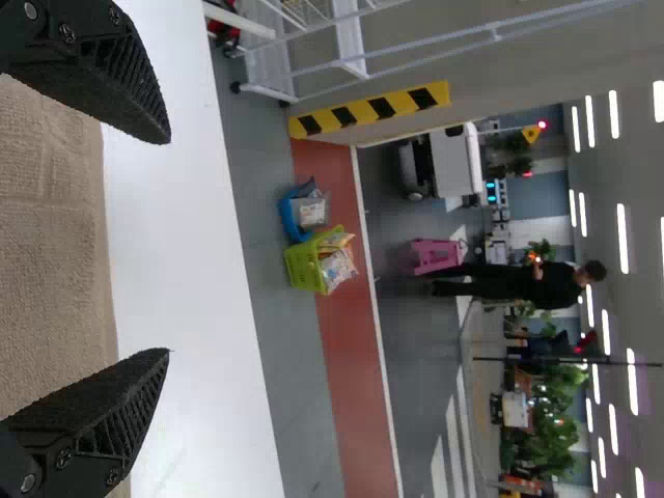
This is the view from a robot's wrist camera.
Operator: What's farther from the viewpoint: the towel at x=47, y=250 or the surface at x=173, y=443?
Robot: the surface at x=173, y=443
Operator: How much distance separates the camera from the surface at x=105, y=205? A rough figure will do.
Robot: 247 mm
Operator: Tell me the distance from the camera to the surface at x=384, y=79. A rough figure will do.
Robot: 1824 mm
Operator: Checking: how far is the surface at x=530, y=279 from my camera right now? A rough figure will do.
Robot: 3996 mm
